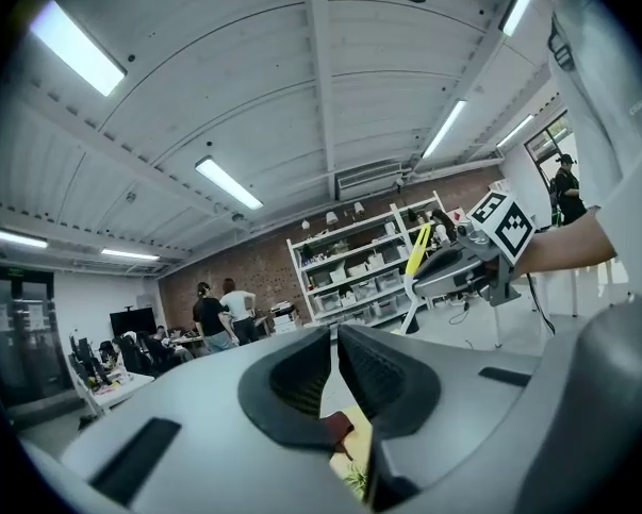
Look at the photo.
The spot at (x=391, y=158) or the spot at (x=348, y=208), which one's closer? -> The spot at (x=391, y=158).
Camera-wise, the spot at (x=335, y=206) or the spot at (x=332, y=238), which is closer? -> The spot at (x=332, y=238).
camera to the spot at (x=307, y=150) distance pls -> 195 cm.
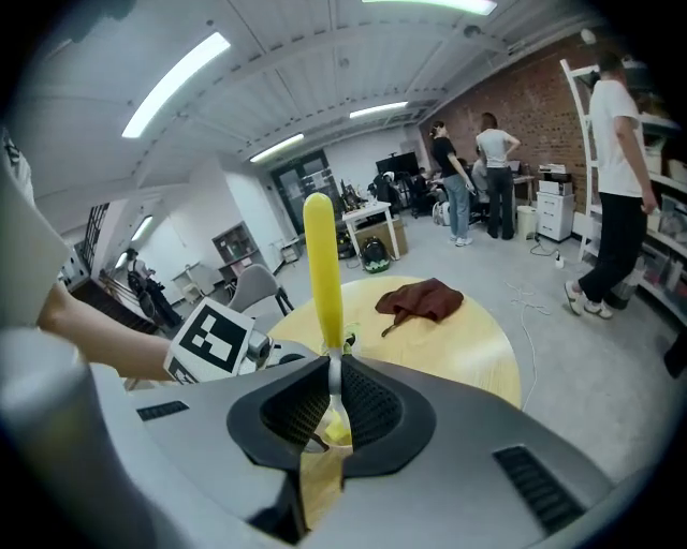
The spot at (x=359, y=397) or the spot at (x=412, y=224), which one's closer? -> The spot at (x=359, y=397).
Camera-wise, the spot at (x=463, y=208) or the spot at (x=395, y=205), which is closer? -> The spot at (x=463, y=208).
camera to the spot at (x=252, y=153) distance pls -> 266 cm.
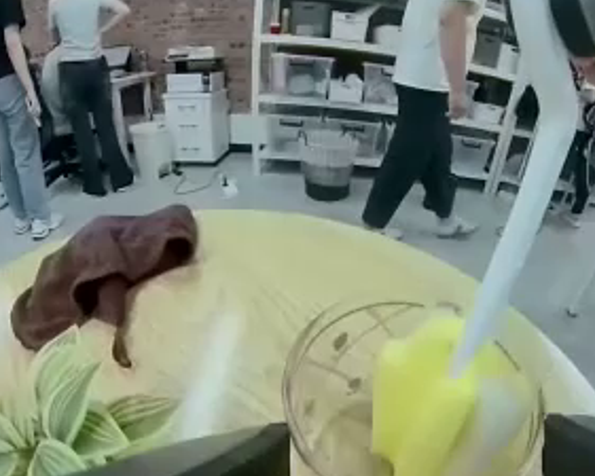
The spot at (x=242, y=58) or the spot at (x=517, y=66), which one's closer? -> The spot at (x=517, y=66).
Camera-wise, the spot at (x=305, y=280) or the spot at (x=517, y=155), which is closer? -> The spot at (x=305, y=280).
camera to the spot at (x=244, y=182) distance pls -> 247 cm.
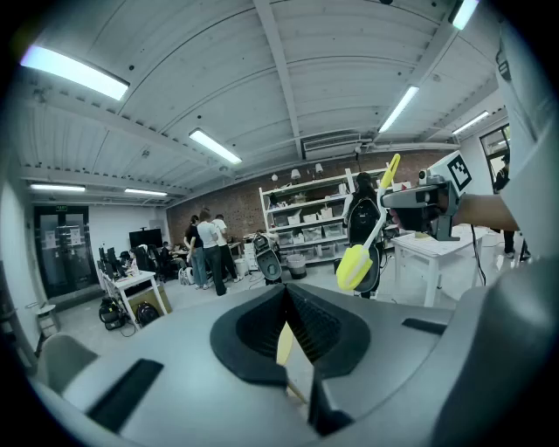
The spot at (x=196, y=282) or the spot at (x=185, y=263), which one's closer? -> The spot at (x=196, y=282).
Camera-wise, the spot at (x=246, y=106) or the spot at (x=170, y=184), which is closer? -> The spot at (x=246, y=106).
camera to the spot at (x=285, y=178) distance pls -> 340 cm.
